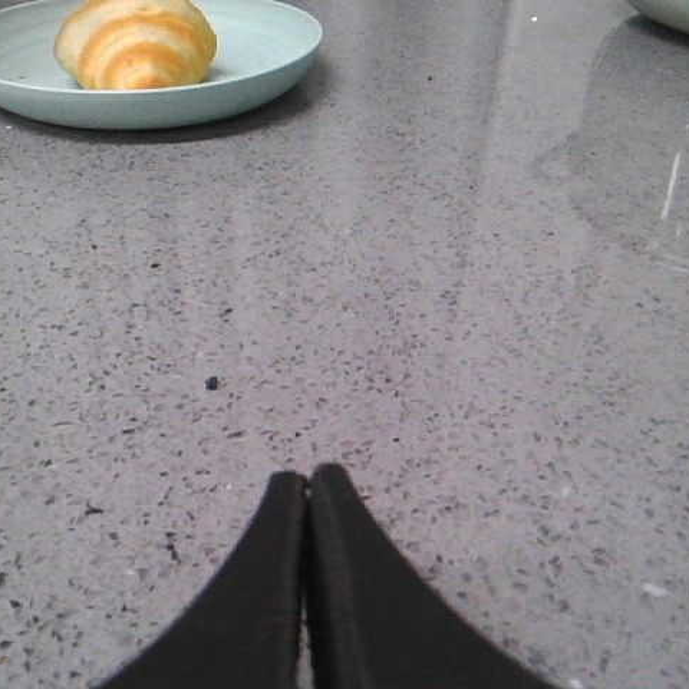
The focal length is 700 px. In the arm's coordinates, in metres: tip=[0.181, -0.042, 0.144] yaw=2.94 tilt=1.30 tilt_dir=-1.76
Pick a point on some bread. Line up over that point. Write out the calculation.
Bread: at (114, 43)
Going straight down, the gripper lands at: (323, 645)
Offset right in the image ≈ -0.093 m
Offset up in the image ≈ 0.291 m
Image right, in the arm's axes = (cos(yaw), sin(yaw)) = (cos(2.94), sin(2.94)) = (-0.980, 0.200)
Image up, in the arm's axes = (-sin(yaw), cos(yaw)) = (-0.200, -0.980)
Move = offset right · image right + offset up · image up = -0.093 · (-0.980, 0.200) + 0.291 · (-0.200, -0.980) = (0.033, -0.304) m
New position = tip + move = (0.181, -0.042) + (0.033, -0.304) = (0.214, -0.346) m
Distance to move = √(0.033² + (-0.304)²) = 0.306 m
Lined up before the move (within 0.02 m)? 0.306 ≥ 0.02, so no
